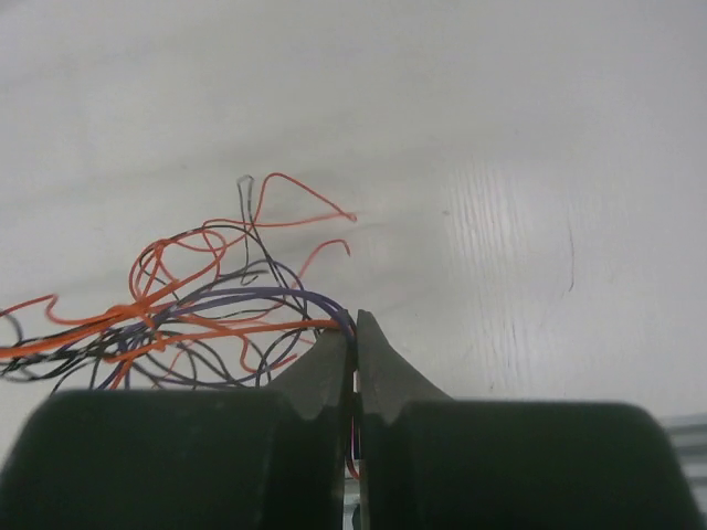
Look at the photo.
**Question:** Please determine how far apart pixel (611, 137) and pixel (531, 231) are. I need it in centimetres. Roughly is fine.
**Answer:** It comes to 9 cm.

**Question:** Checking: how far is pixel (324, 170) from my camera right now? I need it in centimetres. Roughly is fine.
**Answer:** I'd estimate 36 cm.

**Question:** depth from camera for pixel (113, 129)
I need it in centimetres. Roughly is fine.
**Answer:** Looks like 37 cm.

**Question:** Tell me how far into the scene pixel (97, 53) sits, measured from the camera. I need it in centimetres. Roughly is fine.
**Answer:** 37 cm.

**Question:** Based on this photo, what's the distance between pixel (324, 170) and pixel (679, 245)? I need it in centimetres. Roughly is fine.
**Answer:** That's roughly 28 cm.

